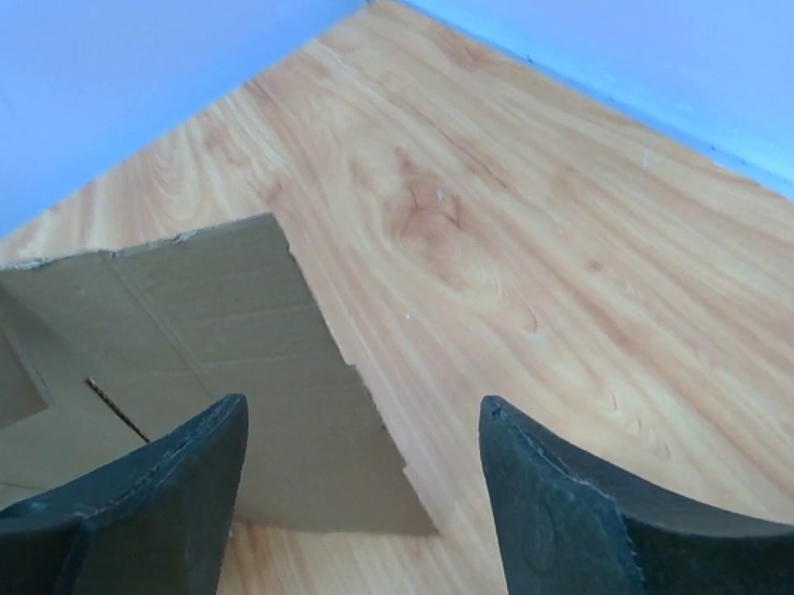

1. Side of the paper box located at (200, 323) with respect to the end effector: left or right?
left
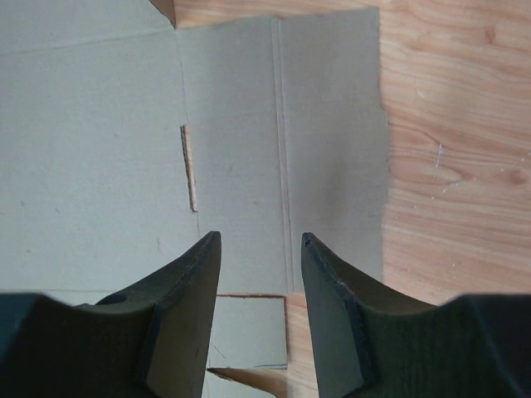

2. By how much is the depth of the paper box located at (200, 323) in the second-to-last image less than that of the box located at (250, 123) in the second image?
0.033 meters
